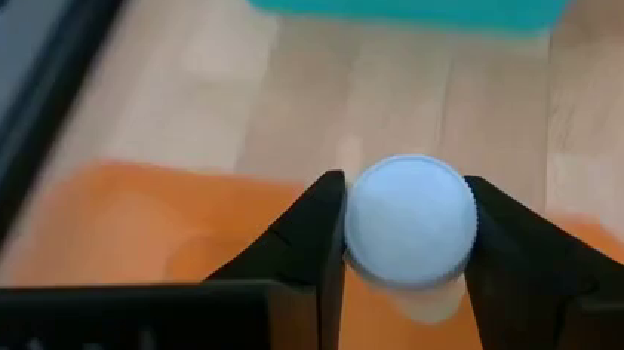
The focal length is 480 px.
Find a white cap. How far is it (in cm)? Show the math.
Location: (352, 235)
Edge pixels: (411, 154), (411, 286)
Span in the image = 286 - 154 = 132 px
True span: about 2.4 cm
Distance = focal length * true span / span in the image = 480 * 2.4 / 132 = 8.7 cm
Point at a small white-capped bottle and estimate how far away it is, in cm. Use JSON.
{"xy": [408, 218], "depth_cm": 8.4}
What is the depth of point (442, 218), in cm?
8.4
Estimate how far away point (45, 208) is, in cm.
22.2
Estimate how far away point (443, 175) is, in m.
0.09
